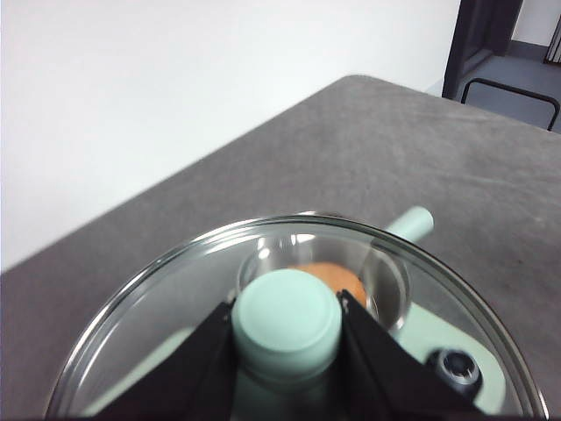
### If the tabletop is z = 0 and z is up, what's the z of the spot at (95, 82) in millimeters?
195 millimeters

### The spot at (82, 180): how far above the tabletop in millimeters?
67 millimeters

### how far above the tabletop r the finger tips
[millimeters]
321 millimeters

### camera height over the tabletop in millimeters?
426 millimeters

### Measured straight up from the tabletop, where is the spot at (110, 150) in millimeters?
93 millimeters

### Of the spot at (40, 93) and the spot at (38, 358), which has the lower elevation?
the spot at (38, 358)

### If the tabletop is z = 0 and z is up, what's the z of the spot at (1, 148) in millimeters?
160 millimeters

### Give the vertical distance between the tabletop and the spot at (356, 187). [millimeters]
0 millimeters

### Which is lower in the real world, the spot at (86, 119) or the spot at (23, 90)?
the spot at (86, 119)

